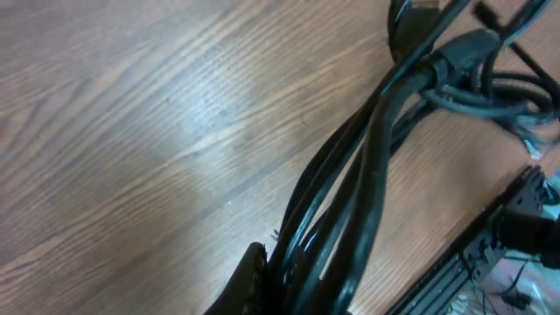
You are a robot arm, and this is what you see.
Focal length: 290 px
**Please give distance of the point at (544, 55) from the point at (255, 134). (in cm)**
60.4 centimeters

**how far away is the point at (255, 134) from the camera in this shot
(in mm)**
364 millimeters

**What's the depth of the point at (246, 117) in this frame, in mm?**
360 millimeters

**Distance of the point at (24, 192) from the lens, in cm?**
28.5 centimeters

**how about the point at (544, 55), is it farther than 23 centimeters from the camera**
yep

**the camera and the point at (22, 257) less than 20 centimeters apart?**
nope

